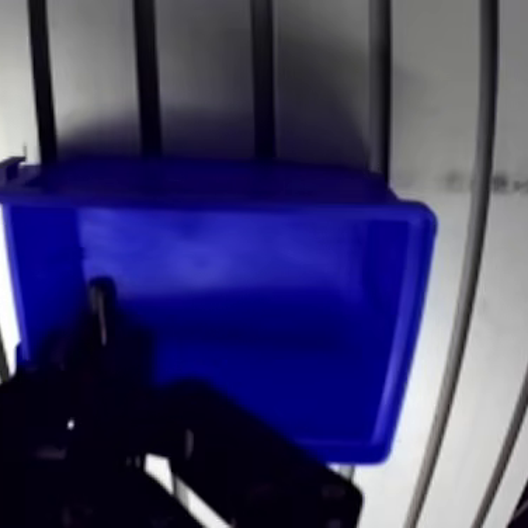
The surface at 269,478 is 152 millimetres above the table.
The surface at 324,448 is 69 millimetres above the table.
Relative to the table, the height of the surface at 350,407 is 47 millimetres.
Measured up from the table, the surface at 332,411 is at 48 millimetres.
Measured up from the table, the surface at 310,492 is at 156 millimetres.
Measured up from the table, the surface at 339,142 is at 0 millimetres.
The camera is 226 millimetres above the table.
